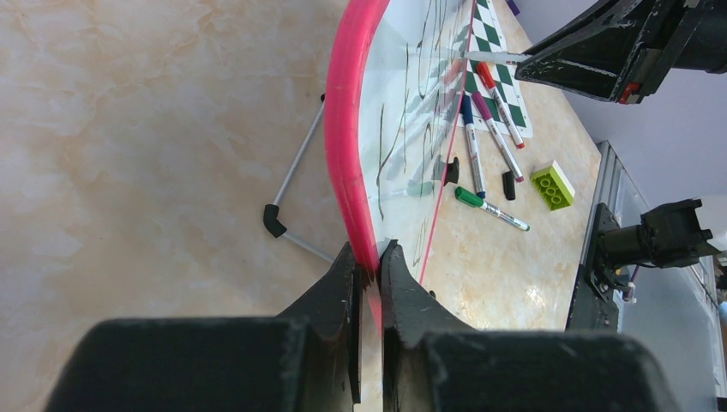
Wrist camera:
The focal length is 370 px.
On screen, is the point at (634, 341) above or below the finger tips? below
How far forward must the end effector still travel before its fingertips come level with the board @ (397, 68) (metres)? 0.019
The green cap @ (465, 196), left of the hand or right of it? right
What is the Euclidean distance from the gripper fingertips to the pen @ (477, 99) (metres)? 0.431
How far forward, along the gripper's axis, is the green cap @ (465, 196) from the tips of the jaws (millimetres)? 207
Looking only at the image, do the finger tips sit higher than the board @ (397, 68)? no
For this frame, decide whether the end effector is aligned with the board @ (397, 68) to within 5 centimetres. no
